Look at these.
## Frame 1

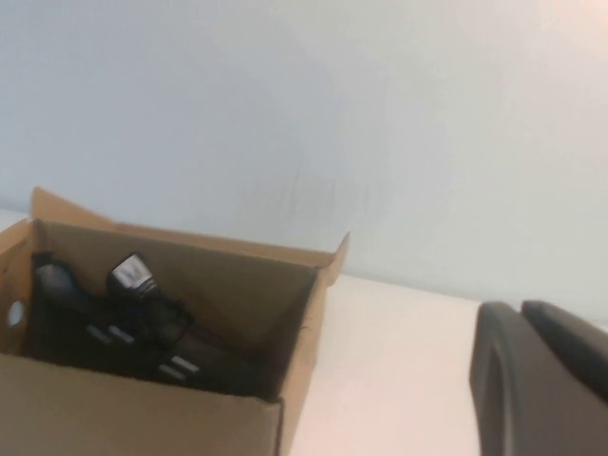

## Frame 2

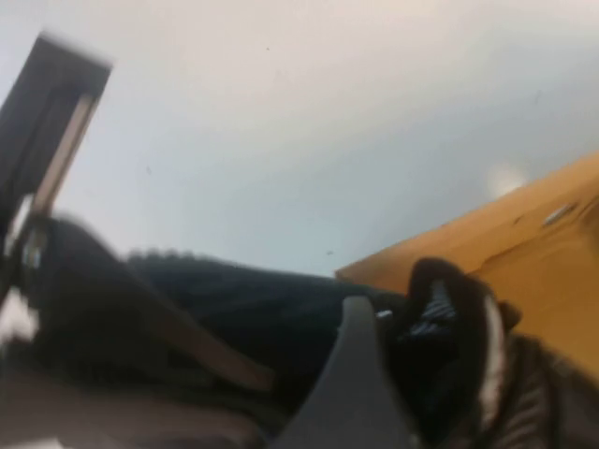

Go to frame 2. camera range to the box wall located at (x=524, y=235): 40.4 cm.
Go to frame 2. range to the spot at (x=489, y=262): 42.5 cm.
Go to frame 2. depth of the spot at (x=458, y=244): 31.9 cm.
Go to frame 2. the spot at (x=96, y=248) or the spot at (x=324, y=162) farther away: The spot at (x=324, y=162).
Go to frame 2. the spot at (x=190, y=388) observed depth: 13.9 cm.
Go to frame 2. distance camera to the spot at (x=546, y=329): 41.1 cm.
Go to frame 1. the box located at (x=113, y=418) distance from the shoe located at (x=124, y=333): 14.0 cm.
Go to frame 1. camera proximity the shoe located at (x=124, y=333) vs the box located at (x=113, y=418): The box.
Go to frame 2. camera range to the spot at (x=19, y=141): 14.1 cm.
